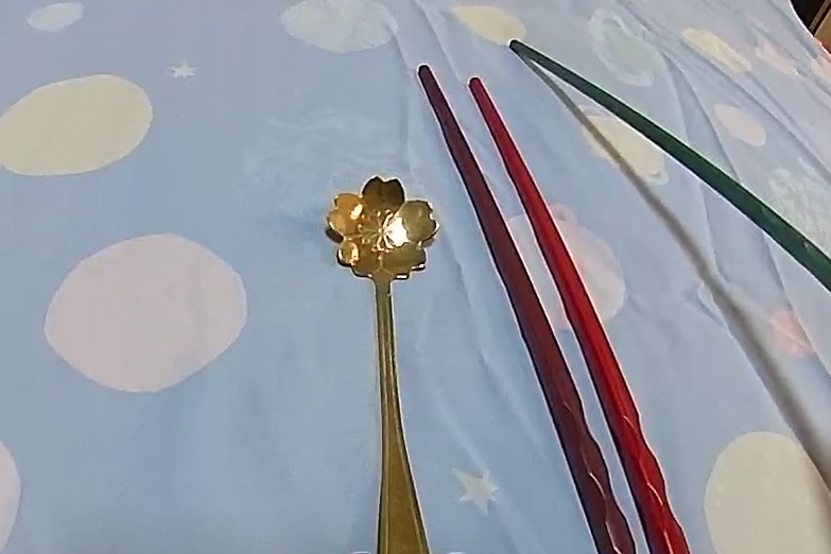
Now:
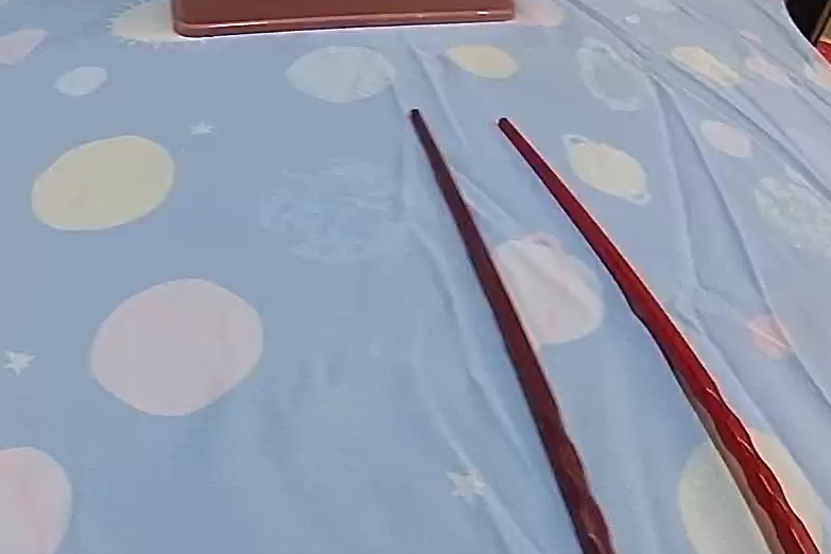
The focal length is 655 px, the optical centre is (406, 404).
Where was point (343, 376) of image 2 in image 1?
[337, 354]
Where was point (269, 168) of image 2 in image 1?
[257, 116]
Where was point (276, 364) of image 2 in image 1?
[260, 337]
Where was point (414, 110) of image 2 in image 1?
[423, 66]
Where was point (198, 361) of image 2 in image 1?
[170, 329]
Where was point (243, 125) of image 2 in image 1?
[230, 70]
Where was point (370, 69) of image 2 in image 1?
[371, 19]
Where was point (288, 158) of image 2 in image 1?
[279, 107]
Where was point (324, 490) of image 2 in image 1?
[314, 488]
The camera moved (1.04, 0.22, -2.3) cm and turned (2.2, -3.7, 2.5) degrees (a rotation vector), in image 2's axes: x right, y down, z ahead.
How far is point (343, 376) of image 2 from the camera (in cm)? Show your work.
Same point in image 1: (337, 354)
Lens distortion: small
With the camera's turn undone = (337, 354) rotated by (-2.2, 3.7, -2.5) degrees = (378, 382)
Parallax in x = 378 - 343 = 35 px
Pixels from centre = 378 - 406 = -28 px
Depth = (focal length * move right - pixels from centre * move ahead) / parallax = (655 * 1.04 - (-28) * (-2.3)) / 35 = (681.2 - 64.4) / 35 = 616.8 / 35 = 17.6 cm
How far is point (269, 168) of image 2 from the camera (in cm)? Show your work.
Same point in image 1: (257, 116)
Lens distortion: too large to triangulate
Depth by eye ≈ 21.5 cm
